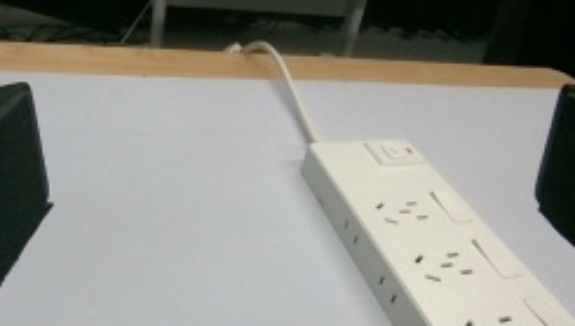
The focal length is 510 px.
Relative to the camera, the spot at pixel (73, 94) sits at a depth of 398 mm.
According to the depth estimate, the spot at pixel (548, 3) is 1332 mm from the camera.
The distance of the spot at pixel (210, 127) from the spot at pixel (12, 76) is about 172 mm.
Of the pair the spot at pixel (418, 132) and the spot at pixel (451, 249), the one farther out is the spot at pixel (418, 132).
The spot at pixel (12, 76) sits 405 mm from the camera.
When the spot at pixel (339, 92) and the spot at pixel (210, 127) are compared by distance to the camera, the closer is the spot at pixel (210, 127).
